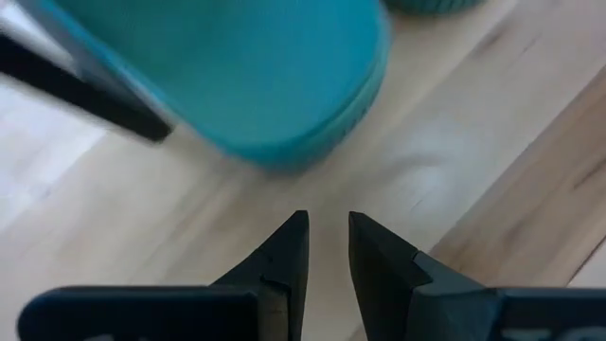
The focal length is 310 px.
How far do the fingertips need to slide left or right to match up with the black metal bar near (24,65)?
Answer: left 0.078 m
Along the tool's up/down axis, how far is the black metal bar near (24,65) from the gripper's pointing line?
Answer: up 0.055 m
